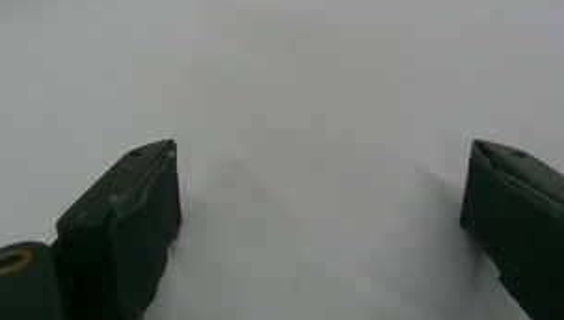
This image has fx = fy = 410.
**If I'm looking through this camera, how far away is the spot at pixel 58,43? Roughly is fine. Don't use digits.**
fourteen centimetres

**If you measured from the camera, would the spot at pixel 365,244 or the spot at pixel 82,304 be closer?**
the spot at pixel 82,304

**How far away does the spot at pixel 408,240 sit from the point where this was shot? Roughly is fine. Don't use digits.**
eleven centimetres

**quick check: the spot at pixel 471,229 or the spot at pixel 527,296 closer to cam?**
the spot at pixel 527,296

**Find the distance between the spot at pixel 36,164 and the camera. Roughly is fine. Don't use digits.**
twelve centimetres

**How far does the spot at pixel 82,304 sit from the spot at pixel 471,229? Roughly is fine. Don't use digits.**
nine centimetres

